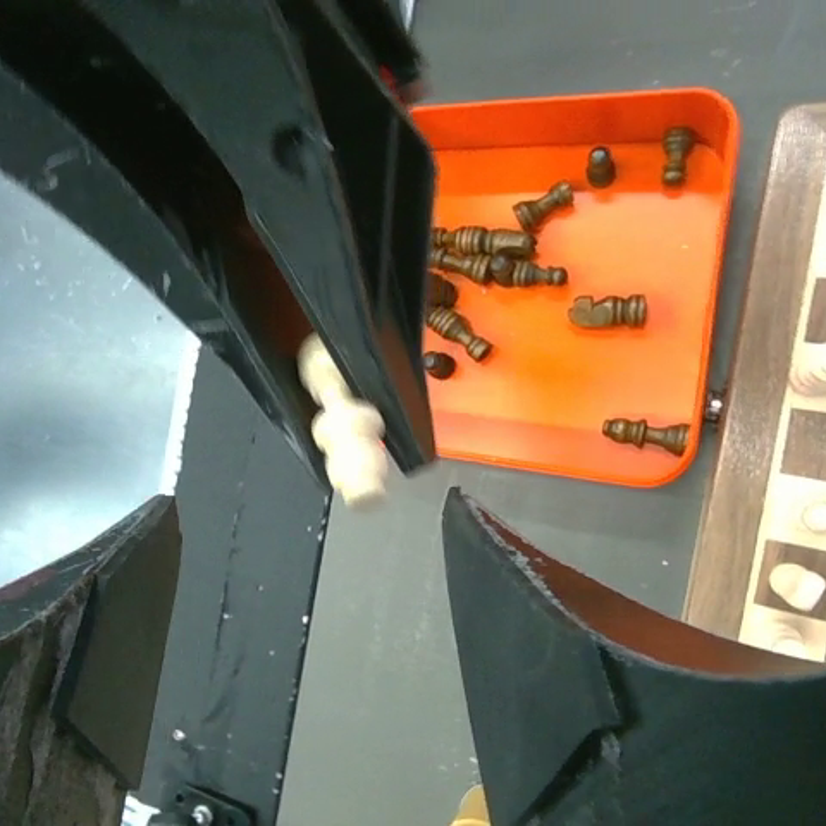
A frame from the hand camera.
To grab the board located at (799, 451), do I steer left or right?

Right.

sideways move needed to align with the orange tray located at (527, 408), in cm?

Right by 11.5 cm.

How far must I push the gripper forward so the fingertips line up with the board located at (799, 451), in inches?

4.0 in.

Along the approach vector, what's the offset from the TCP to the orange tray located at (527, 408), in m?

0.167 m.

